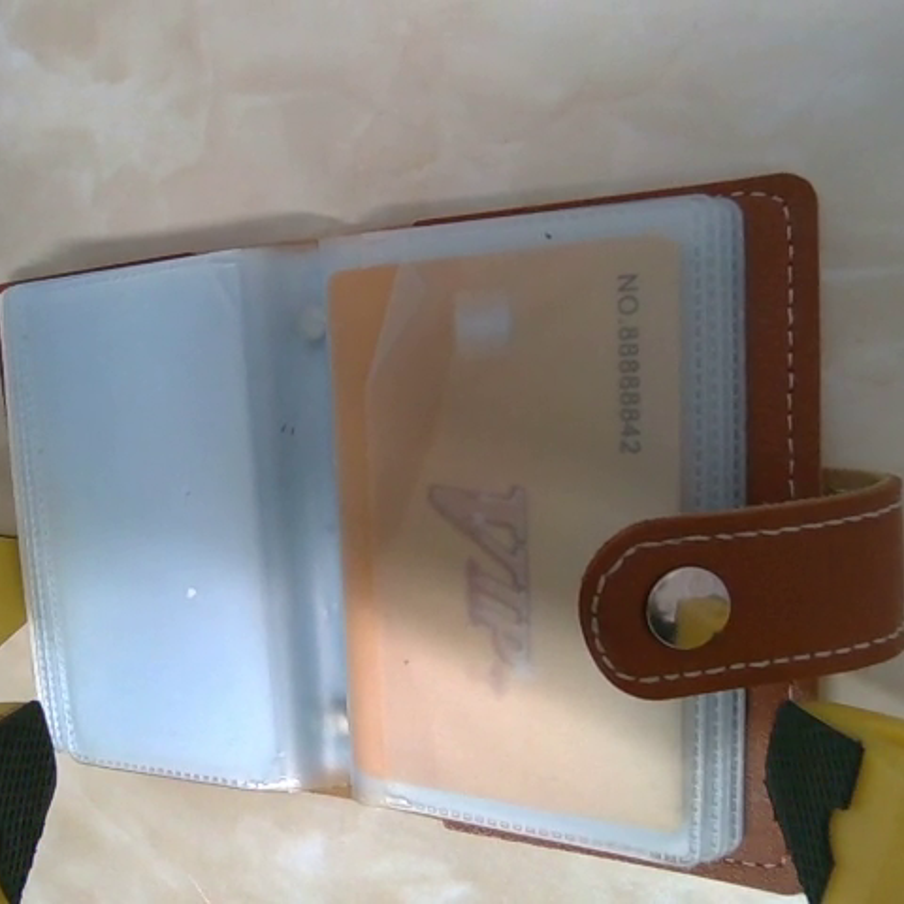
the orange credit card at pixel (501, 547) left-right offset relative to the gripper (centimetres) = 1.3 right
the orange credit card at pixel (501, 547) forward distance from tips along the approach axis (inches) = 0.8
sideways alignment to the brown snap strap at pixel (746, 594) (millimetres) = 39 right
